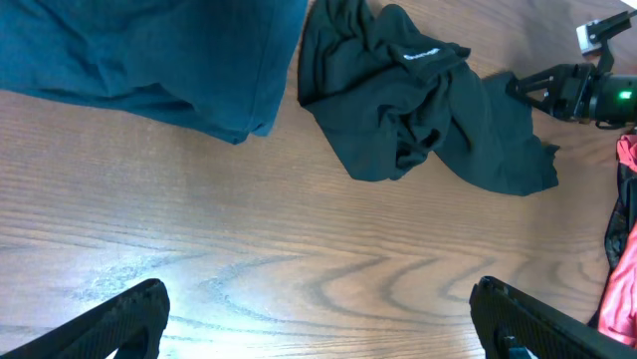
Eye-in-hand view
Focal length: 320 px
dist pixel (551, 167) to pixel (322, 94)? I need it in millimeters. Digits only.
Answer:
418
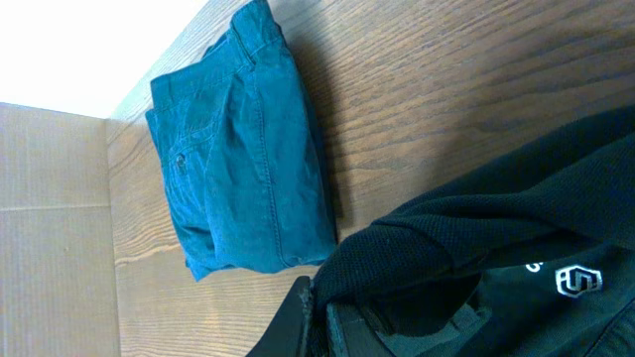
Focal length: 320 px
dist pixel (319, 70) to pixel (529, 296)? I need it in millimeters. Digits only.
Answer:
274
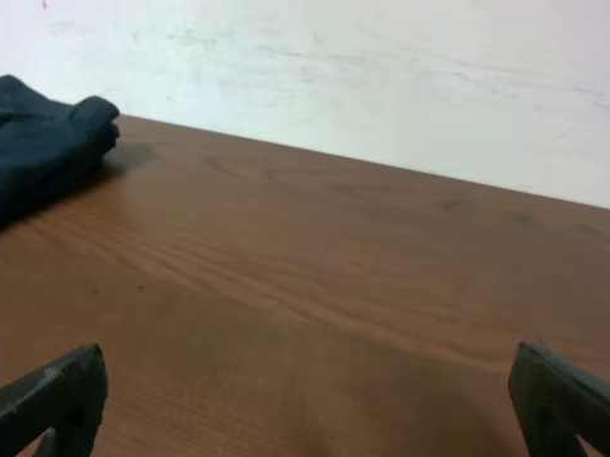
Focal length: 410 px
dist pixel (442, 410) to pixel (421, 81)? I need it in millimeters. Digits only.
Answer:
423
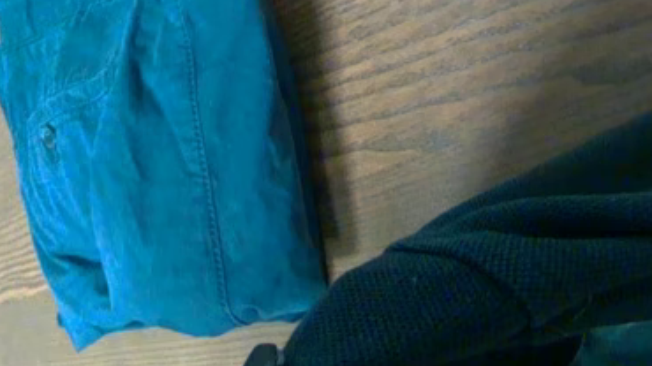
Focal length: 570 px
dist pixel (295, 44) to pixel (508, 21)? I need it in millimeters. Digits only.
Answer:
127
